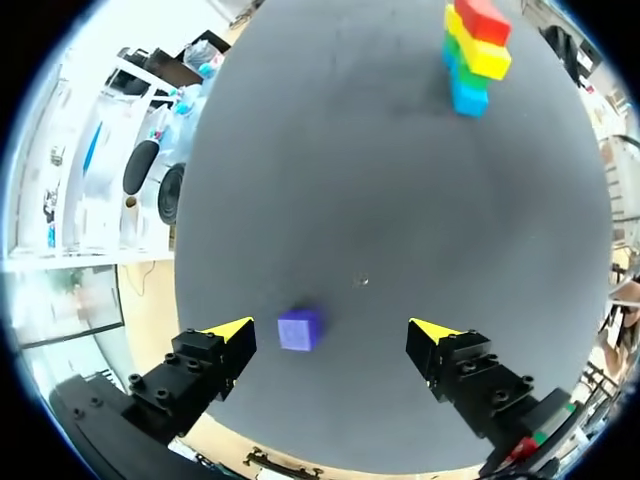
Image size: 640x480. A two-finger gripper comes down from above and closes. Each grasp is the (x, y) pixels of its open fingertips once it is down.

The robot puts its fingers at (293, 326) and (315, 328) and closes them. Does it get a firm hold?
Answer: No

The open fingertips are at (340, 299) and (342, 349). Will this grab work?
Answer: No

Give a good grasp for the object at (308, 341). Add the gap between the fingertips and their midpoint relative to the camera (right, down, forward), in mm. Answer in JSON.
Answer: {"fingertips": [[298, 298], [309, 351]], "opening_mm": 56, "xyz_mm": [-24, 77, 189]}

